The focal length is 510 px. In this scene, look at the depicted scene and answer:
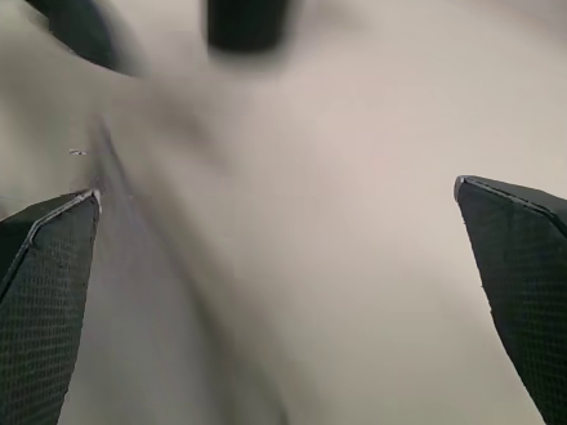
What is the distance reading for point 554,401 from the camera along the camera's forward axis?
0.253 feet

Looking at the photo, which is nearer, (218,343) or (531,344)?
(531,344)

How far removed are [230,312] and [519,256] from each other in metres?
0.136

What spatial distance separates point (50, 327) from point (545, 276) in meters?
0.072

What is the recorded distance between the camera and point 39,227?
72 millimetres

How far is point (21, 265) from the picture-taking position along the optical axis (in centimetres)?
6.4

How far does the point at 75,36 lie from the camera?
16.9cm

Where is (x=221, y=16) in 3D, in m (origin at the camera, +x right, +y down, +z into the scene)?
(-0.039, -0.123, 0.310)

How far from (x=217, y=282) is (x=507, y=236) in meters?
0.143

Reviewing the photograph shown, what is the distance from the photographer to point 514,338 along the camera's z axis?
8.7cm

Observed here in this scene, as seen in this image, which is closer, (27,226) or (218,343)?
(27,226)

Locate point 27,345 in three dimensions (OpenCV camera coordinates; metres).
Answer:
(-0.034, 0.018, 0.066)

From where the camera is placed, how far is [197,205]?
246 mm

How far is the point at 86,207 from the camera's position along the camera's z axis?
9.3cm

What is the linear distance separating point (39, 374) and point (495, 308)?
74mm

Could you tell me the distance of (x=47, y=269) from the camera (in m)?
0.072

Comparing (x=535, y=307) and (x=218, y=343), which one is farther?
(x=218, y=343)

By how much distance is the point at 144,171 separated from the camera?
0.844 ft

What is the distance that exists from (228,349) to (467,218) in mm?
114

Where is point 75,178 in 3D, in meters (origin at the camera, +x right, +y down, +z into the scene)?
(-0.103, -0.017, 0.243)
